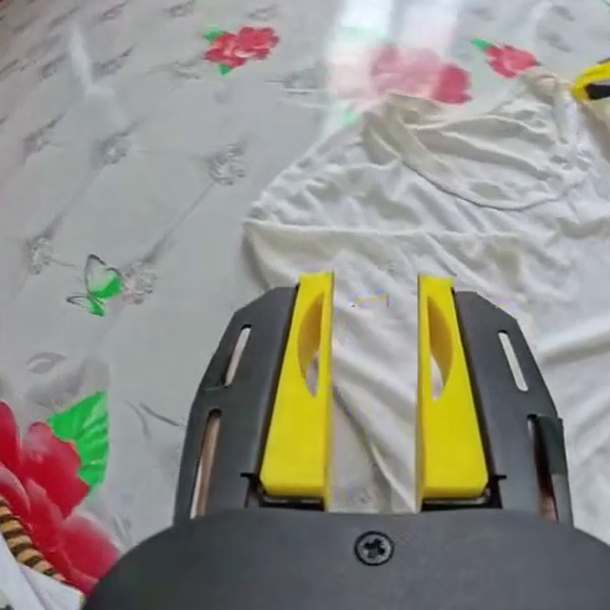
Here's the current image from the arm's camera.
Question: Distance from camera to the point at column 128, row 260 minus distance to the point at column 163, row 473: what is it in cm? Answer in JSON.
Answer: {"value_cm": 3.4}

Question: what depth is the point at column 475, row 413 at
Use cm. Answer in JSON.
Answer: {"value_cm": 7.1}

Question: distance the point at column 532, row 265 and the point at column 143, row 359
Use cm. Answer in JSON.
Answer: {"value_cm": 28.8}

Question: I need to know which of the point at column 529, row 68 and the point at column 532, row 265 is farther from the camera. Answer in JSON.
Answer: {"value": "point at column 529, row 68"}

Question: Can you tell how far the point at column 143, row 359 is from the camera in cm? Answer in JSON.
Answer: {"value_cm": 22.9}

